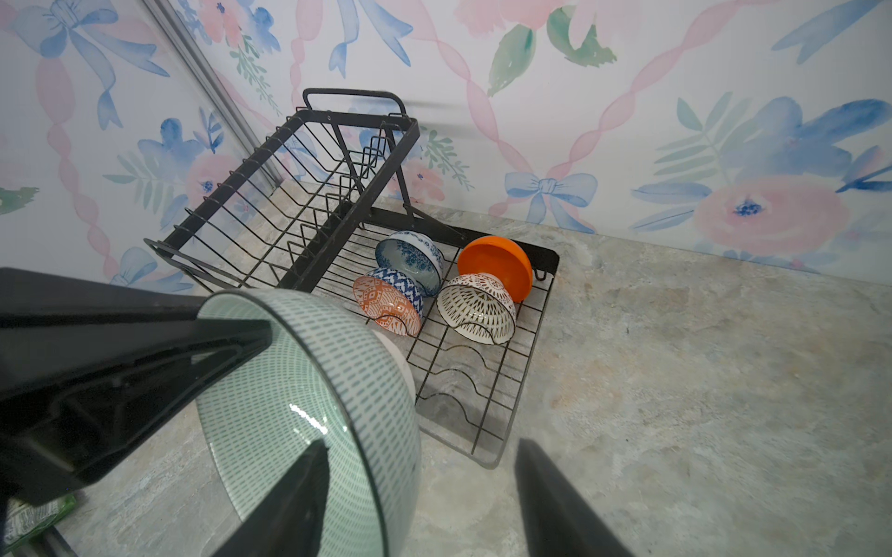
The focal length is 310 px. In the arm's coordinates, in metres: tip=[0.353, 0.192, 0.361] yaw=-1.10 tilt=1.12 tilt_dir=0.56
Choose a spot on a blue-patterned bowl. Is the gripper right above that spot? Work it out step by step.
Blue-patterned bowl: pixel (413, 244)
Where the gripper would land: (418, 456)
Error right in the picture ~ -0.047 m
Error up in the picture ~ 0.284 m
Picture right, in the arm's axes = (cos(yaw), sin(yaw)) = (cos(-1.10), sin(-1.10)) = (0.454, -0.891)
Picture up, in the arm's axes = (-sin(yaw), cos(yaw)) = (0.891, 0.454)
Move = error right * picture right + error up * picture up = -0.047 * (0.454, -0.891) + 0.284 * (0.891, 0.454) = (0.232, 0.171) m
Target = tip + move = (0.353, 0.192) + (0.232, 0.171) = (0.585, 0.363) m
Length of the move = sqrt(0.232**2 + 0.171**2) = 0.288 m
Lined up (within 0.02 m)? 0.288 >= 0.02, so no
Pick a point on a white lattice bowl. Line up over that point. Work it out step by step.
White lattice bowl: pixel (475, 304)
Where the gripper would land: (418, 456)
Error right in the picture ~ 0.031 m
Error up in the picture ~ 0.239 m
Picture right, in the arm's axes = (cos(yaw), sin(yaw)) = (cos(-1.10), sin(-1.10)) = (0.454, -0.891)
Picture up, in the arm's axes = (-sin(yaw), cos(yaw)) = (0.891, 0.454)
Move = error right * picture right + error up * picture up = 0.031 * (0.454, -0.891) + 0.239 * (0.891, 0.454) = (0.227, 0.081) m
Target = tip + move = (0.353, 0.192) + (0.227, 0.081) = (0.580, 0.273) m
Length of the move = sqrt(0.227**2 + 0.081**2) = 0.241 m
Already lined up (within 0.02 m)? 0.241 >= 0.02, so no
